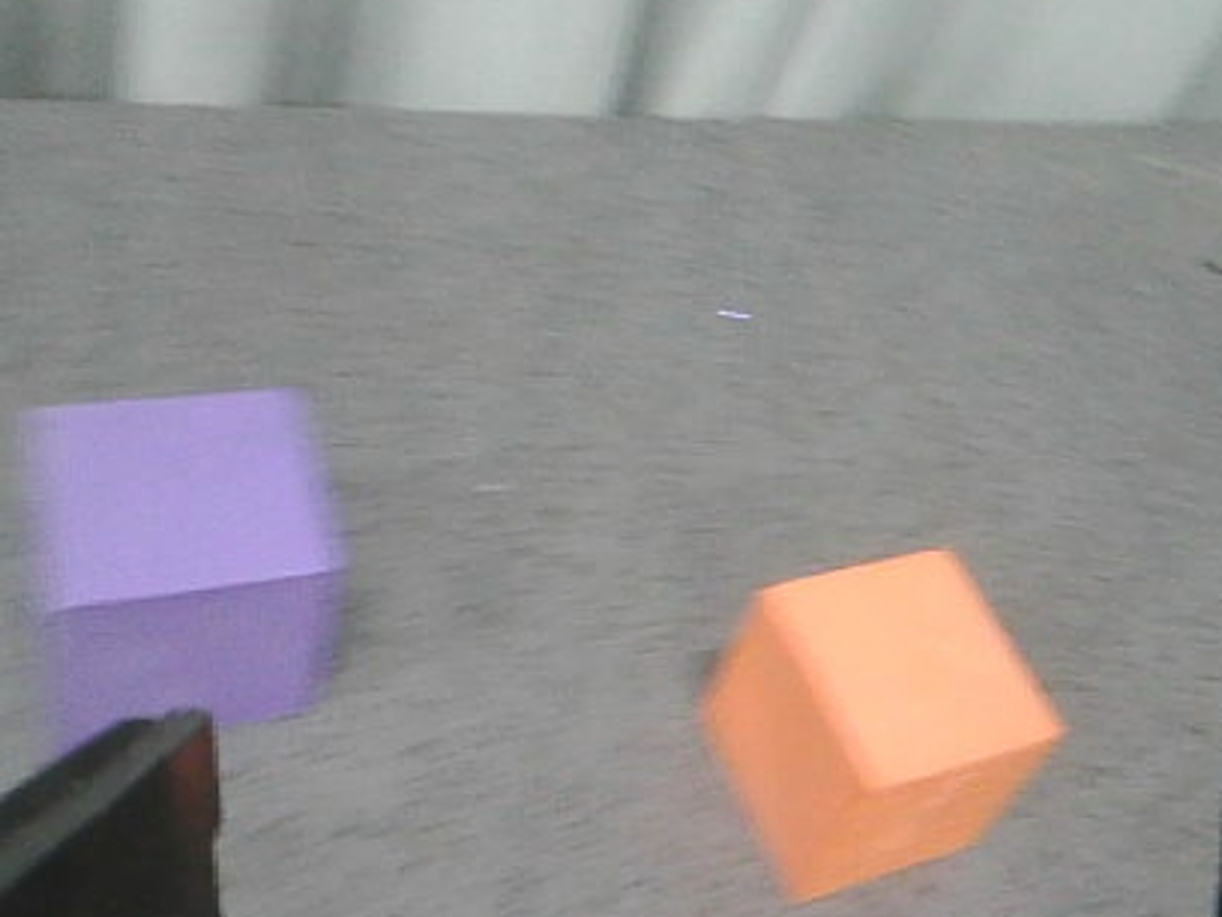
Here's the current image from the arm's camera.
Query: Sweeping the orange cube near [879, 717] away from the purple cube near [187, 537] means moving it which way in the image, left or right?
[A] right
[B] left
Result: A
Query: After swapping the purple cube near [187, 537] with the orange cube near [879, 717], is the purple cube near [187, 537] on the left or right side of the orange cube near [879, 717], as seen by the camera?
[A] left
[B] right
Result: B
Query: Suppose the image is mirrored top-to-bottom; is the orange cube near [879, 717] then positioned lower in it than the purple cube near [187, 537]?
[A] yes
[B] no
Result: B
